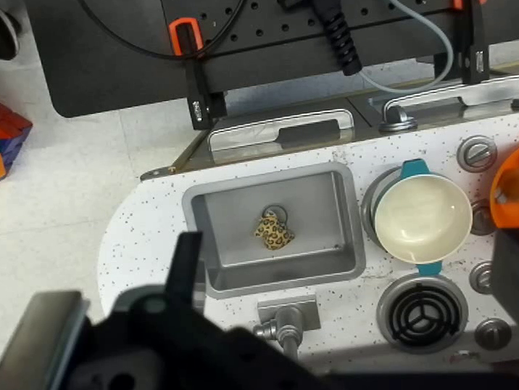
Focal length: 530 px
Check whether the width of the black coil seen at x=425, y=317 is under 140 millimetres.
yes
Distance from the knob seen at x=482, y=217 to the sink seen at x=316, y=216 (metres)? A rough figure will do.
I'd say 0.25 metres.
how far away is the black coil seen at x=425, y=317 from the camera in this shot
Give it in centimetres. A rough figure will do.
Its depth is about 80 centimetres.
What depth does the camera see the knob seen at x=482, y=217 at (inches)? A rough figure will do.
The depth is 29 inches.
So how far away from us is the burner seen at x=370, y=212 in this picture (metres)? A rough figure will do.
That's 0.77 metres.
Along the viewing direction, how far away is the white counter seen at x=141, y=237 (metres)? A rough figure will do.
0.86 metres or so.
